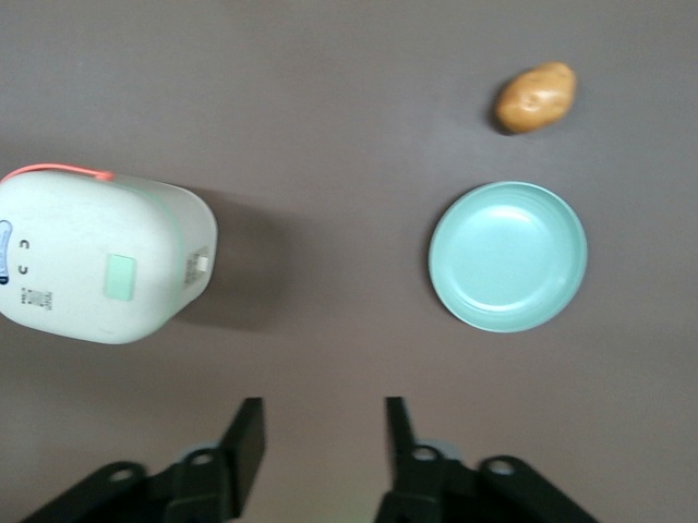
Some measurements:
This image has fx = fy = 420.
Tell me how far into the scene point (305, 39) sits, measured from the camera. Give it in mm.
521 mm.
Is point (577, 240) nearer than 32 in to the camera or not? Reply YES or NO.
YES.
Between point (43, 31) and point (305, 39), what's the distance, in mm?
334 mm.
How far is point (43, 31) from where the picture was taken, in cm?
52.8 cm.
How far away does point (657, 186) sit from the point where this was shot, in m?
0.542 m.
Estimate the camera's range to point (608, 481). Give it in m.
0.626 m.
